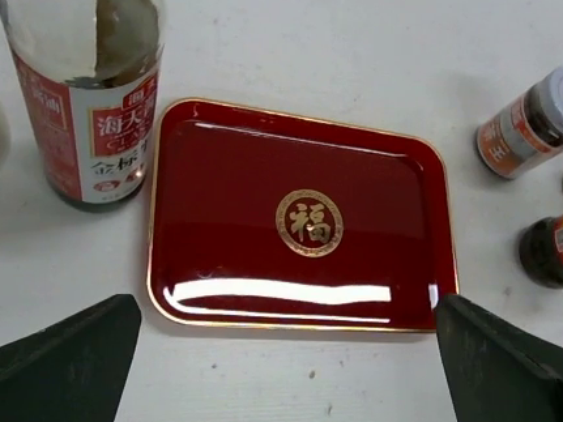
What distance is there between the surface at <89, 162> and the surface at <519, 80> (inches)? The distance is about 17.9 inches.
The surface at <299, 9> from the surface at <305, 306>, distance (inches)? Just about 10.7 inches.
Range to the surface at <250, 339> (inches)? Approximately 13.8 inches.
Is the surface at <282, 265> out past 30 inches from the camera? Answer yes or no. No.
